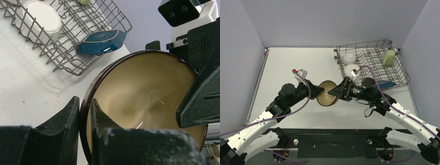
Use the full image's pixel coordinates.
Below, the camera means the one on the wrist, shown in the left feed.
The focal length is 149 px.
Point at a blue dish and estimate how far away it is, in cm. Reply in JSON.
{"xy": [102, 41], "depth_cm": 48.9}
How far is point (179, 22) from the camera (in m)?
0.208
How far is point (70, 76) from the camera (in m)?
0.473
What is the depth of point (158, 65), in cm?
14.4
